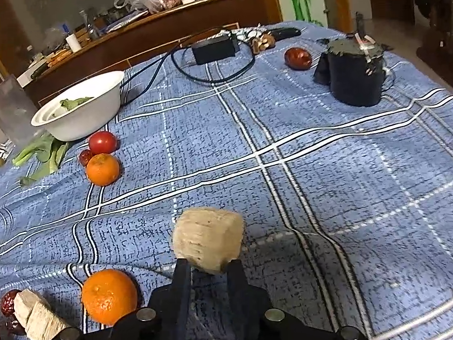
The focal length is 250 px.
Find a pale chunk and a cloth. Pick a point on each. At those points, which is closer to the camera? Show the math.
Pale chunk: pixel (208, 238), depth ≈ 12.1 cm
Cloth: pixel (331, 164), depth ≈ 16.1 cm
Comparison: 12.1 < 16.1
Answer: pale chunk
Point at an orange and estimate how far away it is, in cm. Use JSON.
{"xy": [108, 295], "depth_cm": 12.3}
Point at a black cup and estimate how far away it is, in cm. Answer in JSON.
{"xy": [353, 72], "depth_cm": 17.3}
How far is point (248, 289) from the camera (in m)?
0.094
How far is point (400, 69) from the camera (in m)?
0.191
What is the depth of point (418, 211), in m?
0.115
